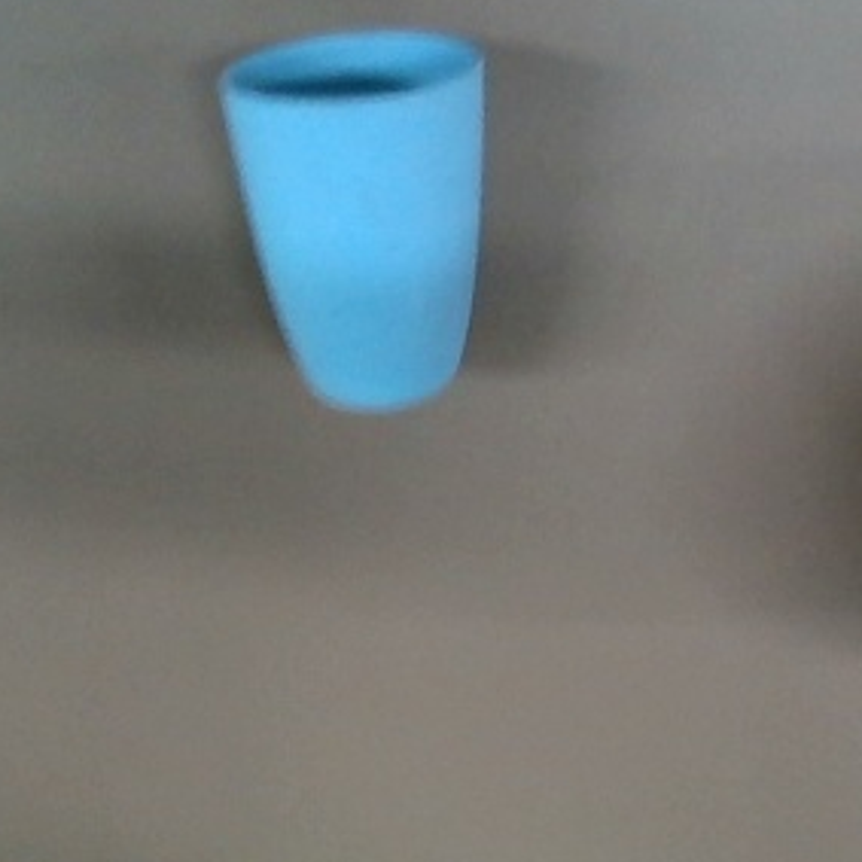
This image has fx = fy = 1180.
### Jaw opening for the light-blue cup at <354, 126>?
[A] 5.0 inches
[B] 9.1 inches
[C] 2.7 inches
[C] 2.7 inches

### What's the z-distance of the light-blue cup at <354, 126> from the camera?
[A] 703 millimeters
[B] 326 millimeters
[B] 326 millimeters

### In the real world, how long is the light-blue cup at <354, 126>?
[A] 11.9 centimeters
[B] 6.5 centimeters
[A] 11.9 centimeters

